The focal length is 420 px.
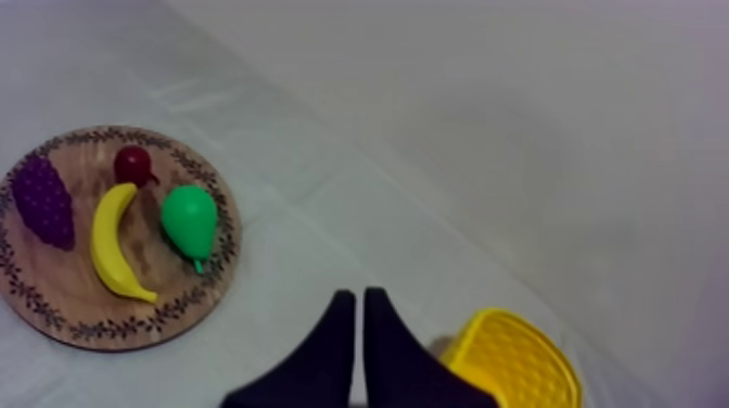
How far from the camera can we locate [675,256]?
57.1 centimetres

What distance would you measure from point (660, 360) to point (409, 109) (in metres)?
0.677

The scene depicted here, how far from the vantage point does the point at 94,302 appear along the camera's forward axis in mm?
350

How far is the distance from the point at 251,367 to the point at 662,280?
649mm

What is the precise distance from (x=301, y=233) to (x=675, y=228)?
581mm

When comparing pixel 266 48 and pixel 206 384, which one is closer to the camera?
pixel 206 384

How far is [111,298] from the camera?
14.29 inches

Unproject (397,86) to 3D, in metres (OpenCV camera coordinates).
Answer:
(0.033, -0.192, 0.662)

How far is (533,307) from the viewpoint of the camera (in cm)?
67.0

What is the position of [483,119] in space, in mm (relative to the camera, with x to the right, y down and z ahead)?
(164, -132, 627)

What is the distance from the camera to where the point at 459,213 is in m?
0.704

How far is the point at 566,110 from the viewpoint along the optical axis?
1.856ft

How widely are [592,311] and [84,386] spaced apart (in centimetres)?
75.9

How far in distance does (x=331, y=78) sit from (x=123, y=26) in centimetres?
43.9

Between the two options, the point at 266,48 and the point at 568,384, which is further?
the point at 266,48

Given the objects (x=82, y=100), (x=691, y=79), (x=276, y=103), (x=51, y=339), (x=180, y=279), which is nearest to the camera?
(x=51, y=339)

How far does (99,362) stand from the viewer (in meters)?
0.321

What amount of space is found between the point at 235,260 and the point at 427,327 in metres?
0.262

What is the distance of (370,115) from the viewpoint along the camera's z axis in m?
0.703

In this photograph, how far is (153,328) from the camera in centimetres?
36.5

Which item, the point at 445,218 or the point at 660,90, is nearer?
the point at 660,90

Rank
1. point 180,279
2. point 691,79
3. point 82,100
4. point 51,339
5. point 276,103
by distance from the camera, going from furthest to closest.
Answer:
point 276,103 → point 82,100 → point 691,79 → point 180,279 → point 51,339

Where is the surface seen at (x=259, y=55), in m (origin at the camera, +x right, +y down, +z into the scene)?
(-0.222, -0.283, 0.742)
